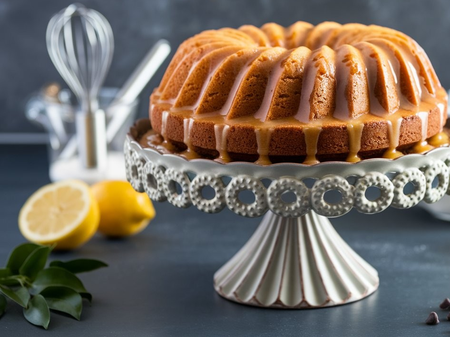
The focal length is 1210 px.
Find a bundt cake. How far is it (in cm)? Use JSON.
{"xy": [298, 94], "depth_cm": 88.4}
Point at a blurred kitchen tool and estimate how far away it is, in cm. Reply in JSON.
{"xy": [84, 73], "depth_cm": 134.2}
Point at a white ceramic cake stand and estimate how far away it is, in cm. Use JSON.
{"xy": [300, 223], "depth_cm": 95.9}
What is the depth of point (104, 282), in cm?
99.7
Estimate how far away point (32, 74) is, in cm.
138.1
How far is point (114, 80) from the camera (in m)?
1.380
